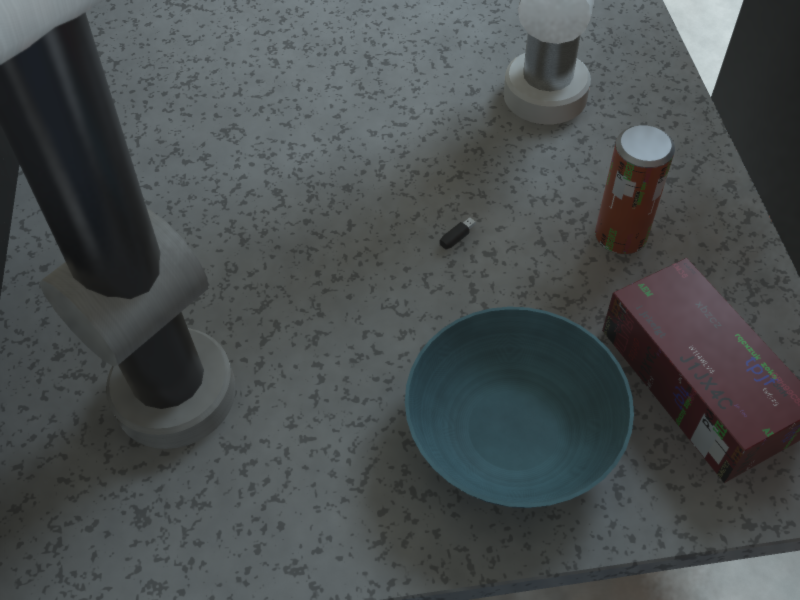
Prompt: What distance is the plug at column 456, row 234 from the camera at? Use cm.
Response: 92.5 cm.

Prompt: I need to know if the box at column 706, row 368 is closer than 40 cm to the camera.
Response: No.

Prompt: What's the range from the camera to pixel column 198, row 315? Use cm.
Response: 89.0 cm.

